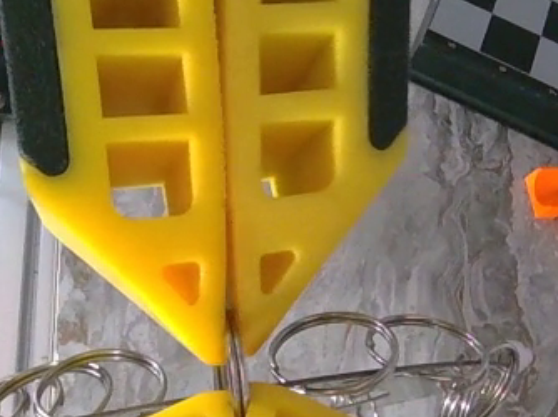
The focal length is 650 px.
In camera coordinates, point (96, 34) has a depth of 3 in.
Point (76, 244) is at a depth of 3 in.
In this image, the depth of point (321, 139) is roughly 4 in.
